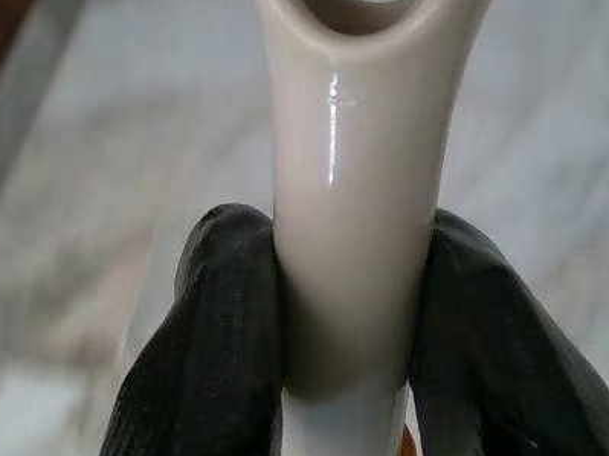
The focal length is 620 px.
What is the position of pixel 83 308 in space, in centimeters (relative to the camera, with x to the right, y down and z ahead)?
(-30.4, 11.0, 85.8)

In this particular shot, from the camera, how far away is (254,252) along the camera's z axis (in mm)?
74

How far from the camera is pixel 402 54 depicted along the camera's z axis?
0.207 feet

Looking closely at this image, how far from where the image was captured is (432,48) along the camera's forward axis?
2.49 inches

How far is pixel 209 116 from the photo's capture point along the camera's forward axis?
94.3 cm

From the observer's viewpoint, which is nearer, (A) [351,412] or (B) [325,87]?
(B) [325,87]

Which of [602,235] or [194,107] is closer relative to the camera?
[602,235]

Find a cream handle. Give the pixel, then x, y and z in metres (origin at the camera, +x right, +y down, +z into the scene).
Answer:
(354,235), at (0.006, 0.001, 0.074)

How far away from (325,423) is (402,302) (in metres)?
0.024

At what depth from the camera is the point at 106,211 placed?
91.4cm

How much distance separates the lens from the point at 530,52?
2.887 feet

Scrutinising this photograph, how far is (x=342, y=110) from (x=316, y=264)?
0.020m

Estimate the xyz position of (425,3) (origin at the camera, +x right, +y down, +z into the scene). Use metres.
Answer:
(0.012, -0.023, 0.062)

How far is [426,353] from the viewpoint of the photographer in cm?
7.7

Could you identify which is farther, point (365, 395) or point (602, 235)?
point (602, 235)

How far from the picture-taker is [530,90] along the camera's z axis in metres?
0.858

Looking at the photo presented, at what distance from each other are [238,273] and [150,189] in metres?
0.872

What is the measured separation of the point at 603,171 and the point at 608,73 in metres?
0.147
